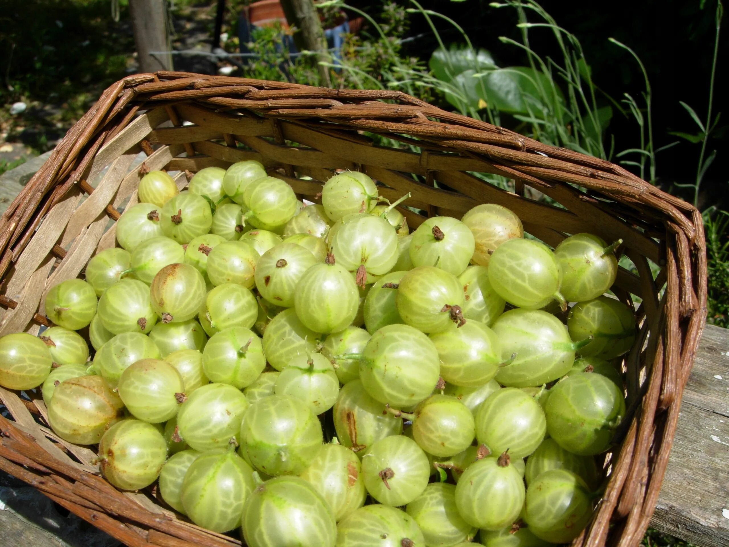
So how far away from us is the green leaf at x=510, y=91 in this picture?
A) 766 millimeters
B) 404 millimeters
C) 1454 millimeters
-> B
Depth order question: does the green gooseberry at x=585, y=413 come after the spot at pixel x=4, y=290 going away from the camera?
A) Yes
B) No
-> B
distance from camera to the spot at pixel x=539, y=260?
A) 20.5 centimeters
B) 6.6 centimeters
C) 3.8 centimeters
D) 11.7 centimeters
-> A
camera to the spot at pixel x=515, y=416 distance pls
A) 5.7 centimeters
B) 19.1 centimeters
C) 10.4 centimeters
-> B
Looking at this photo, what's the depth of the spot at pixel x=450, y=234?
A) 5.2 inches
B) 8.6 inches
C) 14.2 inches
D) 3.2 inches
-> B
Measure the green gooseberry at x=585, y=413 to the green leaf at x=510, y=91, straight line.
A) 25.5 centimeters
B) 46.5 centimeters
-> A
